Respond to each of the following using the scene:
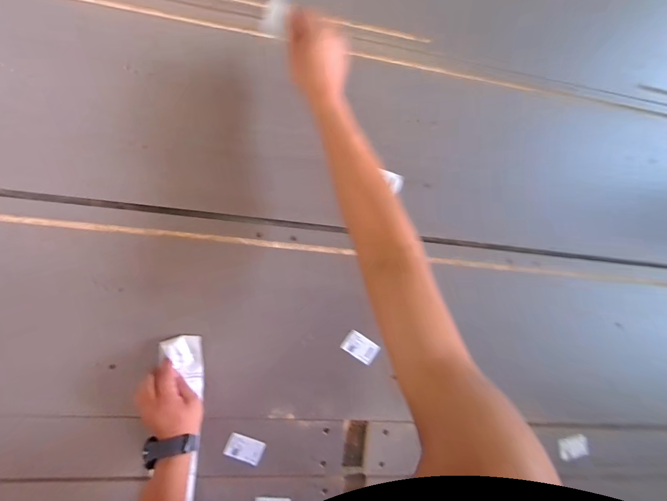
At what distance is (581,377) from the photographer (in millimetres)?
960

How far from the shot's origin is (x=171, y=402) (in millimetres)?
474

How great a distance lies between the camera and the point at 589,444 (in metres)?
0.65

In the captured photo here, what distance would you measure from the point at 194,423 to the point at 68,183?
44.3cm

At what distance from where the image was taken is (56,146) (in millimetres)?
505

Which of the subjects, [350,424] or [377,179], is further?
[350,424]

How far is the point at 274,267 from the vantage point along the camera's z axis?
65.7 cm

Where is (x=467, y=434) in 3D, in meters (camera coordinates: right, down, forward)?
(0.117, 0.160, 0.272)

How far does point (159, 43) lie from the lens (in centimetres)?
50.2

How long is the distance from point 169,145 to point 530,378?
128.1 cm

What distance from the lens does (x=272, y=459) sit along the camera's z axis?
0.58 meters

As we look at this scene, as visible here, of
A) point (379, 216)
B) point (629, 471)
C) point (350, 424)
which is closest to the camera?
point (379, 216)

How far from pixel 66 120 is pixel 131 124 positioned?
97 mm

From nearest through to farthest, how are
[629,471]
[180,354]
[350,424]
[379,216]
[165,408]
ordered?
[379,216]
[165,408]
[180,354]
[350,424]
[629,471]

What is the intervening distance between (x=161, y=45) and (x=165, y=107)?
92mm

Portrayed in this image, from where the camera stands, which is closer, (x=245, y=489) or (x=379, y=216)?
(x=379, y=216)

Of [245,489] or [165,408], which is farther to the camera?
[245,489]

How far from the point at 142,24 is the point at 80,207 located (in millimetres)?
307

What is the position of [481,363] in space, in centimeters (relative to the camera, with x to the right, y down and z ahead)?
(58.0, 44.2, 122.0)

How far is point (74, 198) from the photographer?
0.52m

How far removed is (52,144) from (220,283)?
0.35 m

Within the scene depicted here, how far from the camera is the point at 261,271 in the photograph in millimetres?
652

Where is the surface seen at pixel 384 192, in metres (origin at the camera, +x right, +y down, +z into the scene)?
(0.062, -0.071, 0.385)
